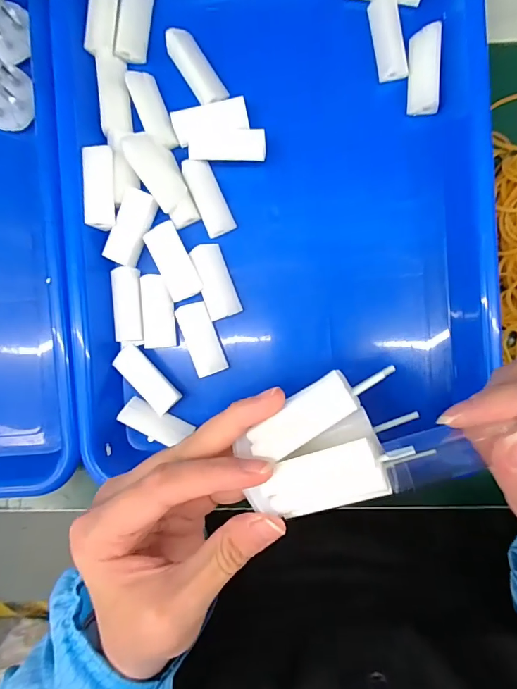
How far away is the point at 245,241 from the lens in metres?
0.263

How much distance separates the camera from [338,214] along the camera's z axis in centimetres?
26.5

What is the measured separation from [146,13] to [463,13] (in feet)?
0.623

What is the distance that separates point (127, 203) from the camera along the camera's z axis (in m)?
0.252

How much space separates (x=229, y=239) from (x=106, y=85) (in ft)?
0.386

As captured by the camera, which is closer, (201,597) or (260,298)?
(201,597)

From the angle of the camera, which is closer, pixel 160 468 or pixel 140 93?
pixel 160 468

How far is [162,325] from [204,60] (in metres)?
0.164

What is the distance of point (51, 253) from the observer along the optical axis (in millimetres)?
249

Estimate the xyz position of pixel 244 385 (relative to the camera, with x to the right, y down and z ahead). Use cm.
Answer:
(-0.9, 2.6, 26.8)

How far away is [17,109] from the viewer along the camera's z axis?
0.265 metres

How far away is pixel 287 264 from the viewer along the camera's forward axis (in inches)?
10.49

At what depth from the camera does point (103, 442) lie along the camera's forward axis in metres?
0.254

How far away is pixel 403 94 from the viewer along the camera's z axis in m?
0.256

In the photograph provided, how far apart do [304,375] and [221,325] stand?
0.206ft

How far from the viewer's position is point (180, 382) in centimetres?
26.9

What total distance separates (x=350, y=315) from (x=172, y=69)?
0.631ft

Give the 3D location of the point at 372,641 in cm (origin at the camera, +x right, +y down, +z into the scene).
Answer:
(5.3, 13.8, 19.0)

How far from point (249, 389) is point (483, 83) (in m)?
0.224

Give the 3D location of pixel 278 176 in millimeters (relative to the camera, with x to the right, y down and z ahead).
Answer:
(13, -106, 261)

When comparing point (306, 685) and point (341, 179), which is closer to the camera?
point (306, 685)
